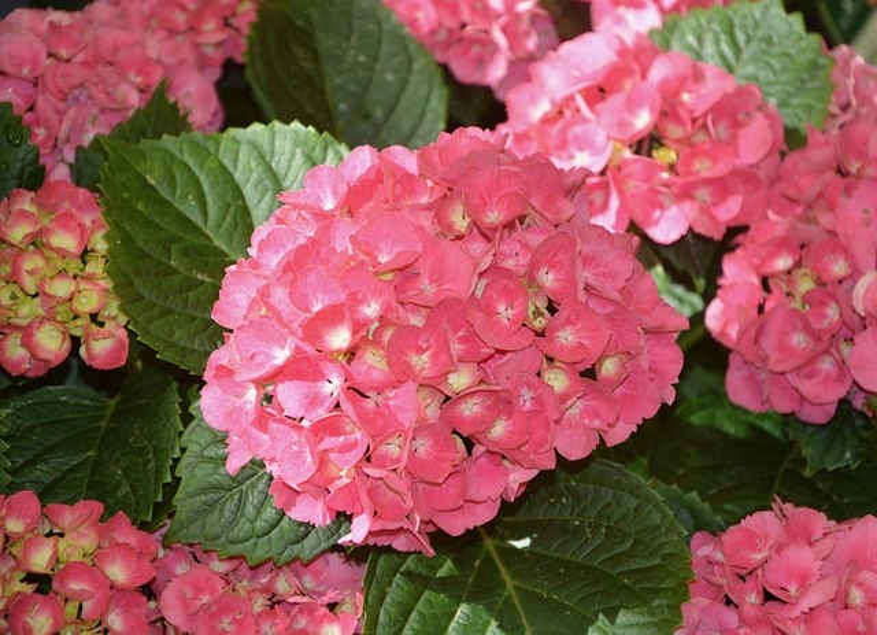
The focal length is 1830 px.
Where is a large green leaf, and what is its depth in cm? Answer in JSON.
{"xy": [193, 222], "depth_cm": 65.1}
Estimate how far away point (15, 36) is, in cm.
70.0
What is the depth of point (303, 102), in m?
0.748
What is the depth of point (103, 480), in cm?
62.4
